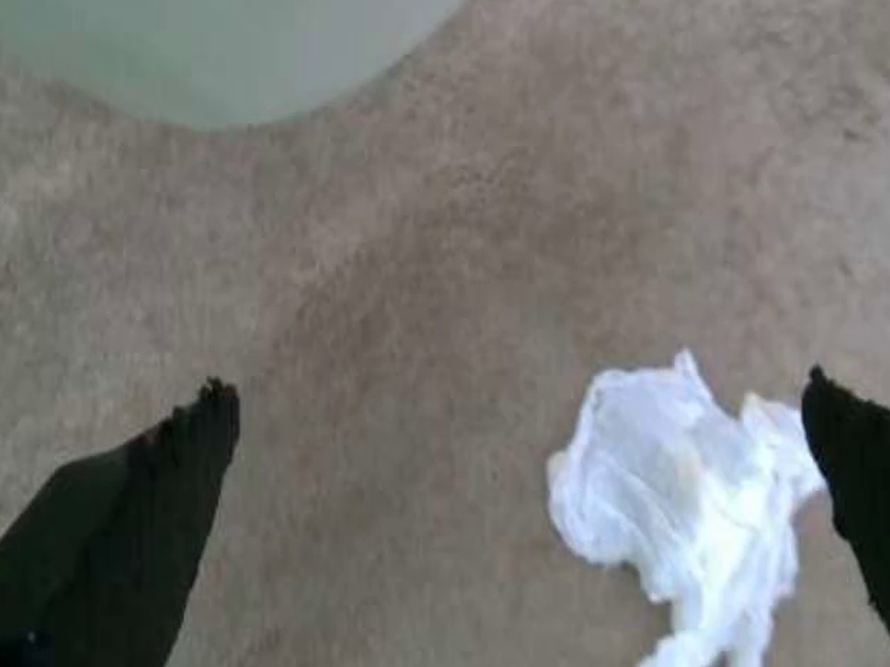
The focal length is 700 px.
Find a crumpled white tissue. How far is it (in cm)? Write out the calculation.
Location: (684, 527)
Opposite edges: (547, 498), (797, 574)
Size in the image = sqrt((797 - 547)^2 + (574 - 498)^2) = 261 px
Real size ≈ 9.5 cm
Distance = focal length * real size / size in the image = 700 * 9.5 / 261 = 25.5 cm
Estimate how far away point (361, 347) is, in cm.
30.9
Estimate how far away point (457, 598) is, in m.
0.276
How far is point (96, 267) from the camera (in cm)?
32.8
